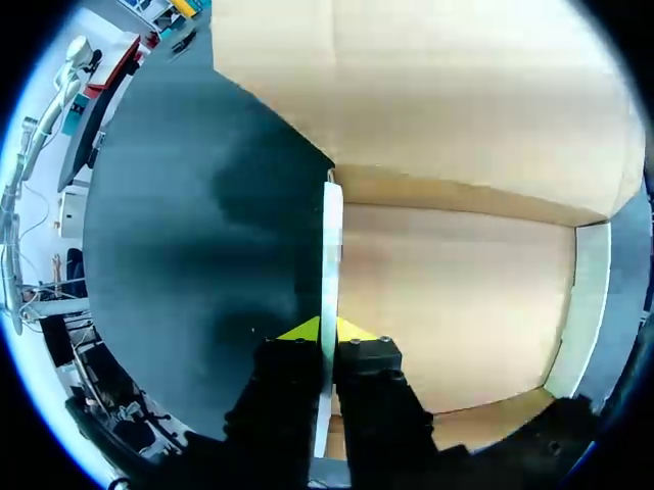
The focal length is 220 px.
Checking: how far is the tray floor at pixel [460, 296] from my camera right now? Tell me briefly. Approximately 4.4 inches.
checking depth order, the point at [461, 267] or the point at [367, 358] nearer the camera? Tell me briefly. Closer: the point at [367, 358]
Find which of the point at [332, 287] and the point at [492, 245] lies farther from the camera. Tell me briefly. The point at [492, 245], I'd say.
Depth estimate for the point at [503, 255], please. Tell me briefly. It's 4.3 inches away.
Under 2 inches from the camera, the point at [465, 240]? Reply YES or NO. NO
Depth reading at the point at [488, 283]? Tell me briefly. 4.3 inches from the camera.
